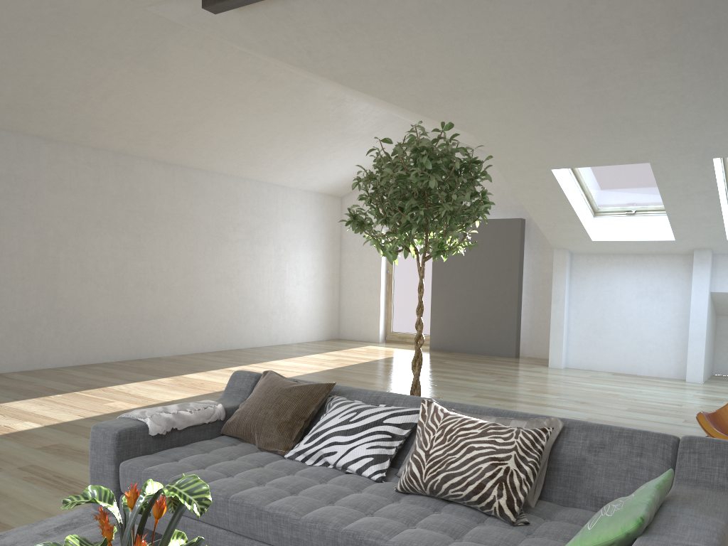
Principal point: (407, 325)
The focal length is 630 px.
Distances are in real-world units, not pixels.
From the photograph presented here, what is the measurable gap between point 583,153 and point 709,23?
6.70 feet

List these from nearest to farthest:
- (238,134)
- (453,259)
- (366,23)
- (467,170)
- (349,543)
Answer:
(349,543) → (467,170) → (366,23) → (238,134) → (453,259)

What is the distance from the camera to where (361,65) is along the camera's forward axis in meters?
6.01

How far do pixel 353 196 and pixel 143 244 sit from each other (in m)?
4.54

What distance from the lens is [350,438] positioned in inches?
105

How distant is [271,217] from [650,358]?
21.2ft

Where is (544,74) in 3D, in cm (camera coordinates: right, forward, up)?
(121, 554, 221)

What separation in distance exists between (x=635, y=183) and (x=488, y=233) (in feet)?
10.1

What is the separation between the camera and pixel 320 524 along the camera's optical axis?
2114 millimetres

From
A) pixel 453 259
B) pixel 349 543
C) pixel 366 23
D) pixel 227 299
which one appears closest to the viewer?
pixel 349 543

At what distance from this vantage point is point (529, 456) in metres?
2.23

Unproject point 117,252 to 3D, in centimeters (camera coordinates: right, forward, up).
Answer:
(-386, 841, 97)

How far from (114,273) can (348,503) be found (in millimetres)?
7250

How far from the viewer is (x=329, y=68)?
20.2ft

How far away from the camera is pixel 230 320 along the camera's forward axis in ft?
33.2

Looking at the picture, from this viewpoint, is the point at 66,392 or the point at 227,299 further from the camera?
the point at 227,299

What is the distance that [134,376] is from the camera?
7334 mm

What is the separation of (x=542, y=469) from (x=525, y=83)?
4.35 meters

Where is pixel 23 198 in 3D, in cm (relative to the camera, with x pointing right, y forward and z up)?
(-448, 736, 148)

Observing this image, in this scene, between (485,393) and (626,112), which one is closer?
(626,112)

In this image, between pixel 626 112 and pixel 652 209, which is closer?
pixel 626 112

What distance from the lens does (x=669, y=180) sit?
22.0 ft

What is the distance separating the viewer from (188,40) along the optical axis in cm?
656
